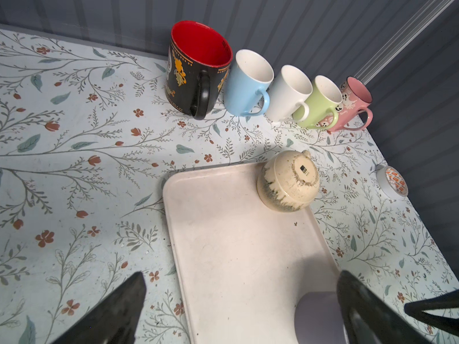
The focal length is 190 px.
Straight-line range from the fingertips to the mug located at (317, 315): 23.2 cm.
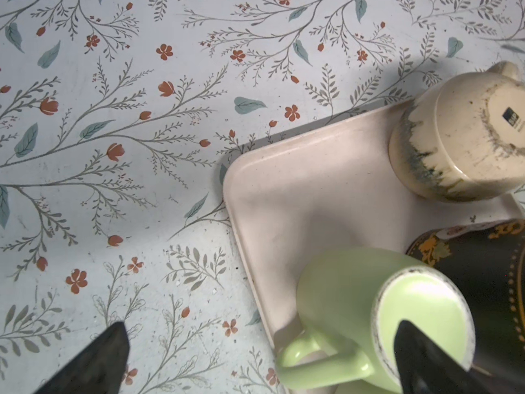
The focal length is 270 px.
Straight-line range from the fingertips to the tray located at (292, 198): 16.8 cm.
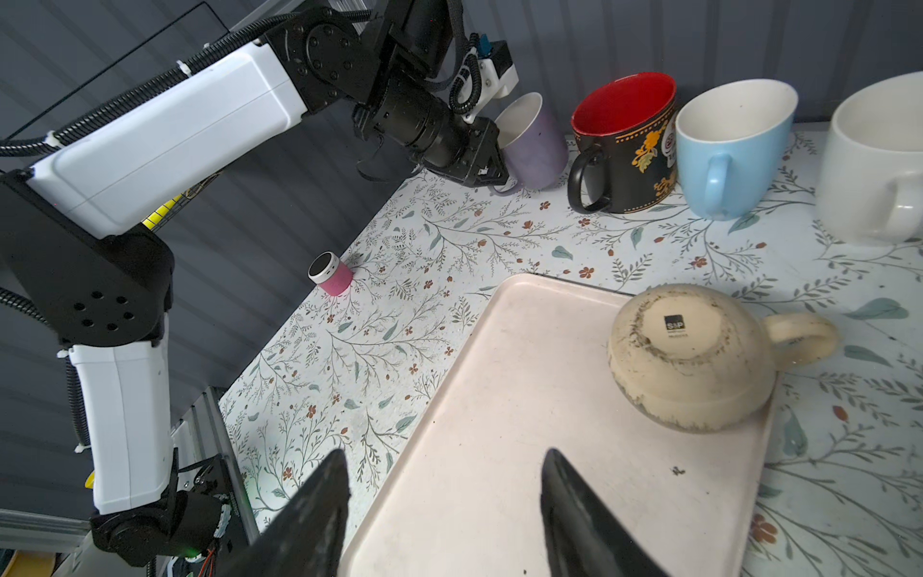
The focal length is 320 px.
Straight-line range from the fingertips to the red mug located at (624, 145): 36.1 cm.
